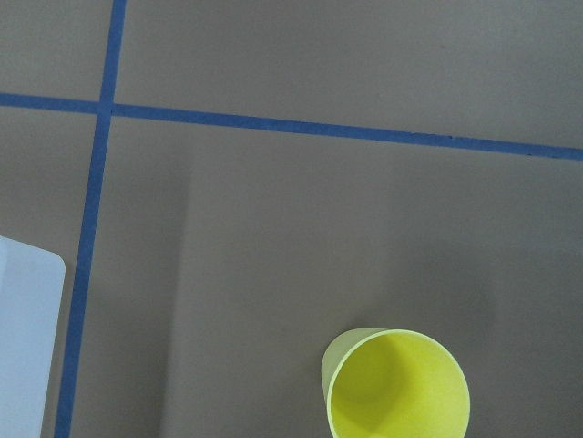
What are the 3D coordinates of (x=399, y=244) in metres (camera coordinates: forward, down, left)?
(0.319, 0.017, -0.081)

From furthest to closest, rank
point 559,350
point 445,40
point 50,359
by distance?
point 445,40, point 559,350, point 50,359

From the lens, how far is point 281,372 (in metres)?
0.299

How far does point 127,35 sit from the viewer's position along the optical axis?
0.321 m

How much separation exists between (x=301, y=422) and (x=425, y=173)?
0.670 feet

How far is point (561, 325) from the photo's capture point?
0.321 m

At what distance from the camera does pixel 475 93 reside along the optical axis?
341 millimetres

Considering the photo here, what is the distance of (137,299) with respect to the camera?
29.6cm

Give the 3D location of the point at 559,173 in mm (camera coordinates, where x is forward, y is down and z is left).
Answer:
(338, -38, -214)

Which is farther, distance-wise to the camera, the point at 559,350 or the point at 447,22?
the point at 447,22

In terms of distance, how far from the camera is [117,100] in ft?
1.029

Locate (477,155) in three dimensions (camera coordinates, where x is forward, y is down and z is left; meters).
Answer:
(0.334, -0.052, -0.146)

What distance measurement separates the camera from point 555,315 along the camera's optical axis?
0.322 m

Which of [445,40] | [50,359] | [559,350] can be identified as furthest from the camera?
[445,40]

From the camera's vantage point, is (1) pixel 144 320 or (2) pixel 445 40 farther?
(2) pixel 445 40

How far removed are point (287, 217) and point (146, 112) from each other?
13.1 cm

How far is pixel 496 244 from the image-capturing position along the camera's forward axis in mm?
325

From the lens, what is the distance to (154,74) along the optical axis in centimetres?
31.9

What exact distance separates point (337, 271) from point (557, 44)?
269 mm

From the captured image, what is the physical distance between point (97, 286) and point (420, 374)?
0.226 meters

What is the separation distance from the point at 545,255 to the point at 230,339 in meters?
0.248

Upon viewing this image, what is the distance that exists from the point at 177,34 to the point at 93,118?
90 millimetres

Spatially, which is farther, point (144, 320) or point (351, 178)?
point (351, 178)
